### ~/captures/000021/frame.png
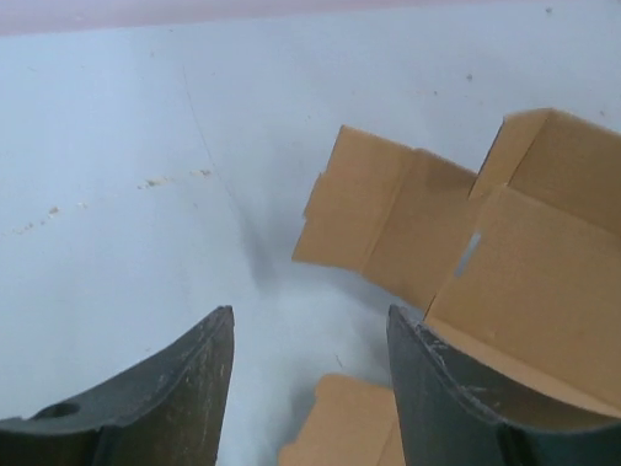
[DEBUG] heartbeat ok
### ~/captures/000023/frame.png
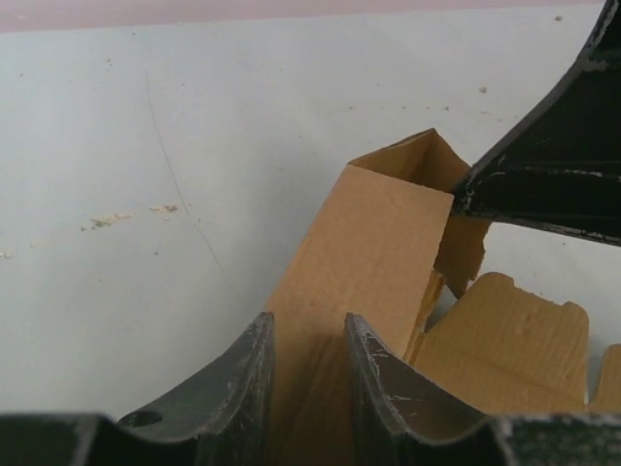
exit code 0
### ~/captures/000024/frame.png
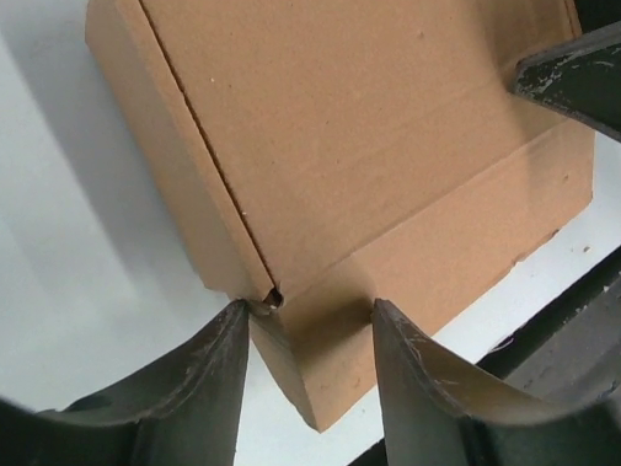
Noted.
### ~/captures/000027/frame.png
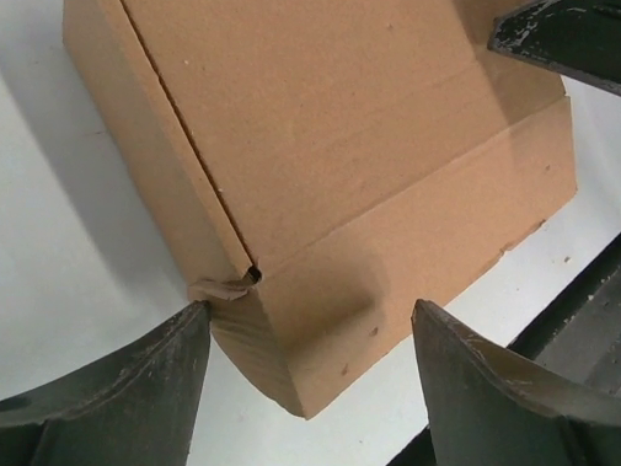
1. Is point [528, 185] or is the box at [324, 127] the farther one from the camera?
point [528, 185]
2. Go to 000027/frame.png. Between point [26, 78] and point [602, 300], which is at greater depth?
point [602, 300]
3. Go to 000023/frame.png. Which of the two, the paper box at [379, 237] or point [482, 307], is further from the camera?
point [482, 307]
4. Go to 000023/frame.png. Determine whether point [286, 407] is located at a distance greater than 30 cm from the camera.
no
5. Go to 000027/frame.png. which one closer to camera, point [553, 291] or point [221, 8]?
point [221, 8]
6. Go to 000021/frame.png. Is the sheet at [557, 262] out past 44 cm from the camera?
no
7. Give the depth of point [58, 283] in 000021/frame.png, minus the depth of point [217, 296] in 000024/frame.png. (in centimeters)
13.9
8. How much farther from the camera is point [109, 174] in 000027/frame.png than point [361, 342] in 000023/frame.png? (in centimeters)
5.1
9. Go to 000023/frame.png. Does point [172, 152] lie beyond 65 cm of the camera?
no
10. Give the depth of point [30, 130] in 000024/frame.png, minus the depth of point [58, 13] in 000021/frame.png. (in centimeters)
-38.4
